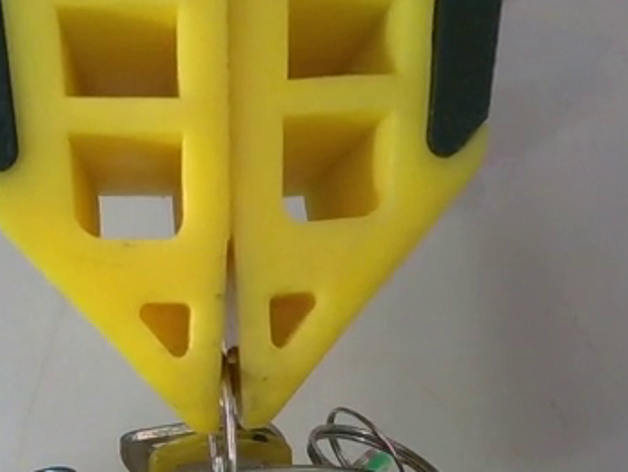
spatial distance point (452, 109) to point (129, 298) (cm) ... 3.6
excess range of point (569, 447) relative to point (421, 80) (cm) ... 24.8
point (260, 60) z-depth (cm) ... 6.7
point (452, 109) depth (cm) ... 7.2
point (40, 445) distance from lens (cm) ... 26.4
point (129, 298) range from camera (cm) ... 7.0
